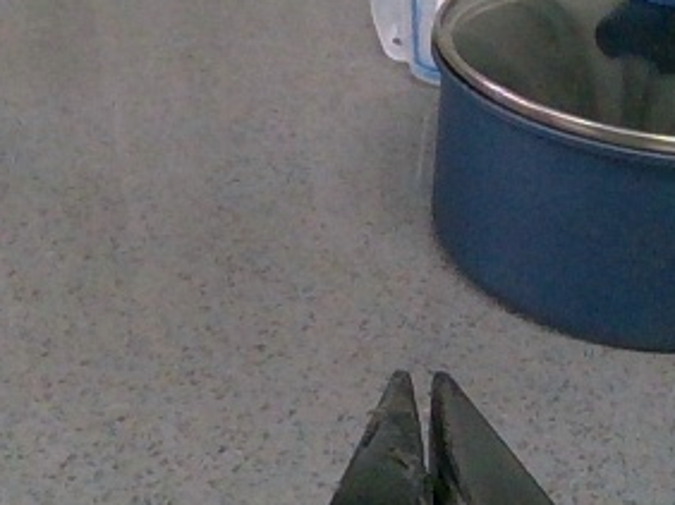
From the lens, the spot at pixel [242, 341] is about thirty-five centimetres away.
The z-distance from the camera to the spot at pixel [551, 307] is thirty-five centimetres.
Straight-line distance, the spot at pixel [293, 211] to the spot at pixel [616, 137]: seventeen centimetres.
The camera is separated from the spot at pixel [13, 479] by thirty centimetres.
